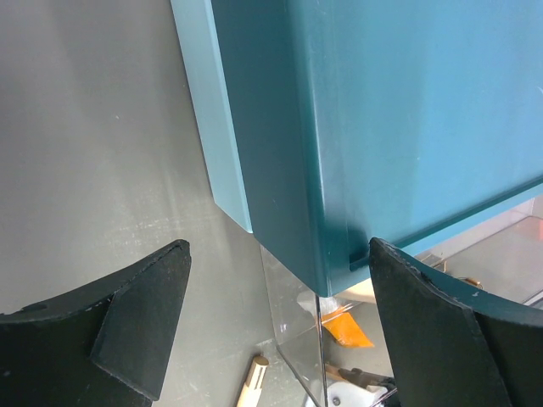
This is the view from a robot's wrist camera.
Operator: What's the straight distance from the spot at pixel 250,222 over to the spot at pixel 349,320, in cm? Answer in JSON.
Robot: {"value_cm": 21.4}
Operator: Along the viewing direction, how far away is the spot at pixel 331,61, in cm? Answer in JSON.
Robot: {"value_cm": 12.0}
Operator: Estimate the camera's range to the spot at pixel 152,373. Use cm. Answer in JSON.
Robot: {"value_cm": 10.6}
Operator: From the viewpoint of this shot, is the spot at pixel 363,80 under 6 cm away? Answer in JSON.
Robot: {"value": false}
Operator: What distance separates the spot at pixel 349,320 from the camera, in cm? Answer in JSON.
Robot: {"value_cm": 36.5}
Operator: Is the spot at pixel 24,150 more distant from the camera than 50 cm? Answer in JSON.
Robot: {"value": false}
